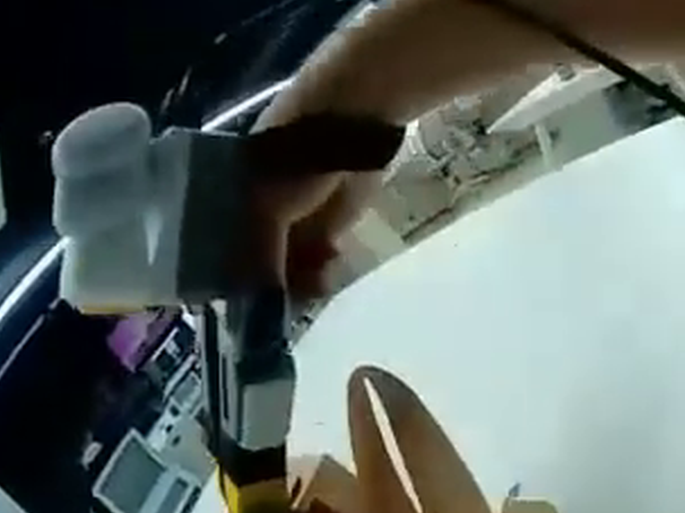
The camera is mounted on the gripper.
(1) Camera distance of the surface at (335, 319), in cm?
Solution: Seen from the camera, the surface at (335, 319) lies at a depth of 113.4 centimeters.
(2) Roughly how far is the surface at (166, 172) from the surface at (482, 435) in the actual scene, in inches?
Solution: The direct distance between the surface at (166, 172) and the surface at (482, 435) works out to 12.9 inches.
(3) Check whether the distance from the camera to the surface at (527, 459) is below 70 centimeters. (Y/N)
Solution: Y.
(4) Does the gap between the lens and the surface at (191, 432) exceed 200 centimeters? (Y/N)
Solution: Y.
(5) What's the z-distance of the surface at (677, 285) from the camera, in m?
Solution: The z-distance from the camera to the surface at (677, 285) is 0.320 meters.
